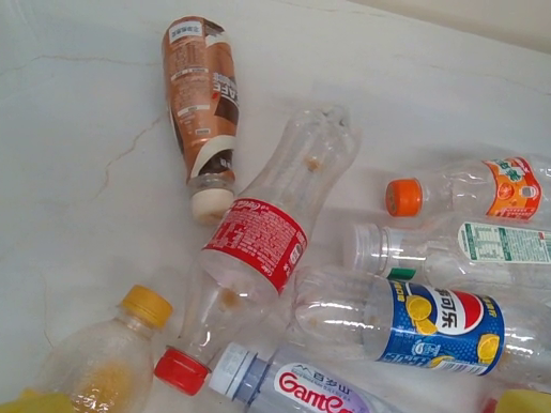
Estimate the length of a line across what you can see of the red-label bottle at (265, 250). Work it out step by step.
Actual span ≈ 5.7 cm
Endpoints: (220, 225), (294, 267)
Span in the image = √((294 - 220)² + (267 - 225)²) = 85 px
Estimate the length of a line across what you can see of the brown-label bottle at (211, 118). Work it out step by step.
Actual span ≈ 5.2 cm
Endpoints: (172, 124), (238, 115)
Span in the image = √((238 - 172)² + (124 - 115)²) = 67 px
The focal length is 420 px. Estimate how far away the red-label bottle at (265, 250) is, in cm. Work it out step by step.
Depth = focal length × actual span / span in the image = 420 × 5.7 / 85 = 28.2 cm
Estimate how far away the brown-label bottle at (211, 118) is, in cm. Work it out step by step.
Depth = focal length × actual span / span in the image = 420 × 5.2 / 67 = 32.6 cm
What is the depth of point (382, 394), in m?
0.300
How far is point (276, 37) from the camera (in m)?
0.430
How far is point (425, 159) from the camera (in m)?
0.395
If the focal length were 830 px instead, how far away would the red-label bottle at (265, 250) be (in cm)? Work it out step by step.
Depth = focal length × actual span / span in the image = 830 × 5.7 / 85 = 55.7 cm
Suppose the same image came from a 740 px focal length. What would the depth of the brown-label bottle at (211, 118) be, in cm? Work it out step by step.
Depth = focal length × actual span / span in the image = 740 × 5.2 / 67 = 57.4 cm
